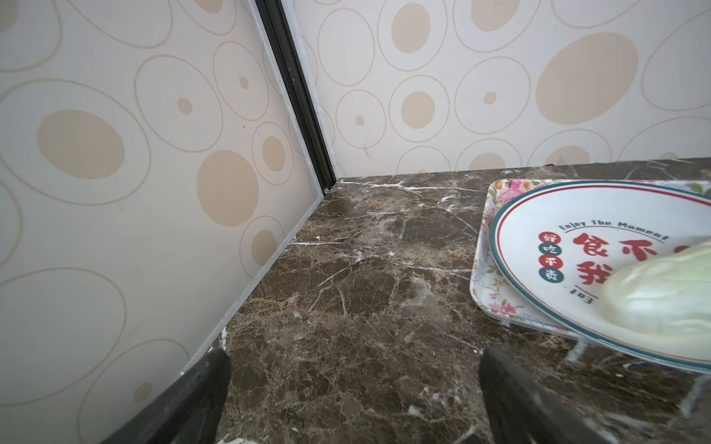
State whether the white plate @ x=539, y=215 appears left or right of the gripper. right
Identify whether the floral tray @ x=480, y=276 is left or right of the gripper in the image. right
If the hand keeps moving straight where it points, how far until the fingertips are level with the floral tray @ x=480, y=276? [cm] Just the number. 13.0
how far till the fingertips are even with the white plate @ x=539, y=215
[cm] Just the number. 18.9
